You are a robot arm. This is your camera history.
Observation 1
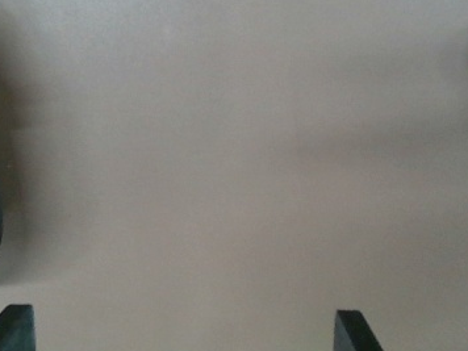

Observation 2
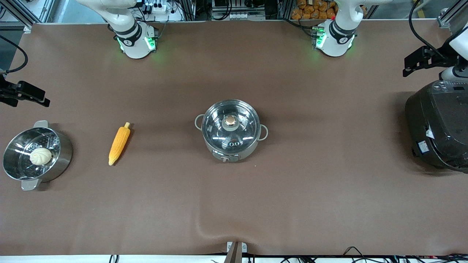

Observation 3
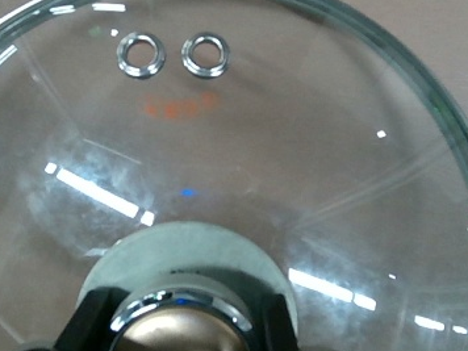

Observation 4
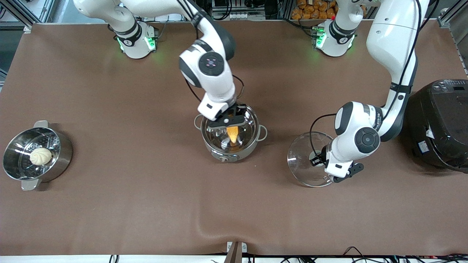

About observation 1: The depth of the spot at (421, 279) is 27.2 inches.
